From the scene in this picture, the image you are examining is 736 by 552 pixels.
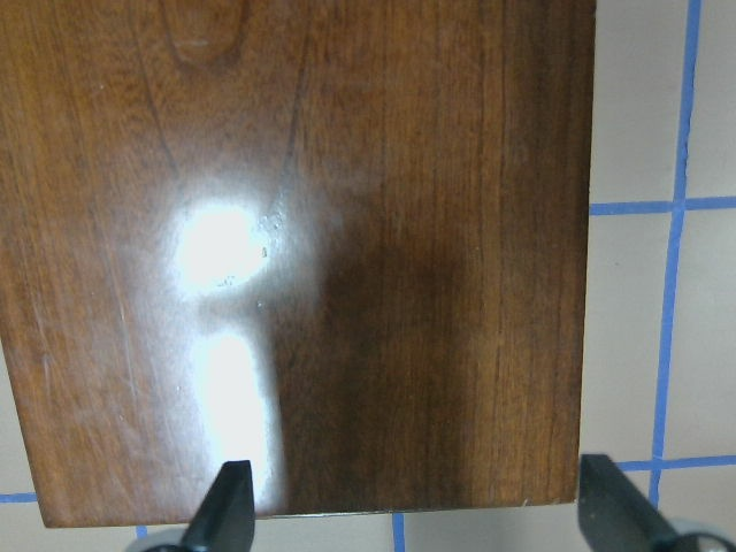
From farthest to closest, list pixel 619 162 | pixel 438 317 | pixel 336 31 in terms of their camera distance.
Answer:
pixel 619 162
pixel 438 317
pixel 336 31

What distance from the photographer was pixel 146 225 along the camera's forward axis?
0.221 metres

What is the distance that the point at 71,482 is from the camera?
0.247 metres

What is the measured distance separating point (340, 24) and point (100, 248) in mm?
134

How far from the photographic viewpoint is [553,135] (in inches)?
8.45

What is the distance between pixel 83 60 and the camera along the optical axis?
0.205m

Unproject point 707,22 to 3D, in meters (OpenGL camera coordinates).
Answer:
(0.254, 0.192, -0.401)

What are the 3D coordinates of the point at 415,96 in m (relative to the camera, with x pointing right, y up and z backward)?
(0.017, 0.071, -0.210)

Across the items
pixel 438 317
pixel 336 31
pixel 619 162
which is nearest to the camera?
pixel 336 31

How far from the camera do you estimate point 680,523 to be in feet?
1.652

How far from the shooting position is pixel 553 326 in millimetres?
233

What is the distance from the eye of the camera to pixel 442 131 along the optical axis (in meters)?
0.214

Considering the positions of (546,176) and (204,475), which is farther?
(204,475)

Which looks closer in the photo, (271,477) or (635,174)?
(271,477)

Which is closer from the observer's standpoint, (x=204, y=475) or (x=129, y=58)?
(x=129, y=58)

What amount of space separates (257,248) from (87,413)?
11.0 cm

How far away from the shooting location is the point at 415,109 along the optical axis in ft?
0.694

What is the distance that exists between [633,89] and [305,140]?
0.313 metres

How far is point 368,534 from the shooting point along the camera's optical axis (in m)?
0.492

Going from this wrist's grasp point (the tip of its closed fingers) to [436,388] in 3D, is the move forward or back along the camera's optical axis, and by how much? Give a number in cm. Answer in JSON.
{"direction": "forward", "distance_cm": 8.0}

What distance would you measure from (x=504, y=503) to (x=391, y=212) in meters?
0.149

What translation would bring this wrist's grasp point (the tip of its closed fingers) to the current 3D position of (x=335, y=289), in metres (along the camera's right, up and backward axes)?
(-0.028, 0.052, -0.068)

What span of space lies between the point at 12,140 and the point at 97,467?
148 millimetres

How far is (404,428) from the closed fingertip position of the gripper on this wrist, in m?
0.085

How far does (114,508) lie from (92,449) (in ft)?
0.105

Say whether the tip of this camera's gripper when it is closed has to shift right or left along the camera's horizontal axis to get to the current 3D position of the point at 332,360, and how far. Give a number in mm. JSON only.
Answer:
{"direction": "left", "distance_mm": 30}

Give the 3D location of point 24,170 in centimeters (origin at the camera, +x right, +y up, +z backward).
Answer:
(-14.1, 4.2, -21.4)
